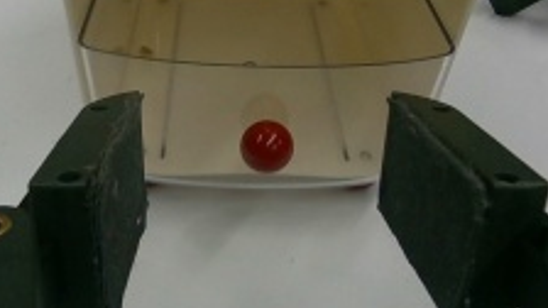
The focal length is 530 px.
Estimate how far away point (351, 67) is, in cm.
17.6
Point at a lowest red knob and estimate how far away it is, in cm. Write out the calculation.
Location: (265, 145)
Endpoints: (240, 146), (292, 146)
Size in pixels = 292 - 240 = 52 px
Physical size ≈ 1.7 cm
Depth = focal length × physical size / size in pixels = 530 × 1.7 / 52 = 17.3 cm
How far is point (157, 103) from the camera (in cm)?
18.7
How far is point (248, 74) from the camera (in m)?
0.180
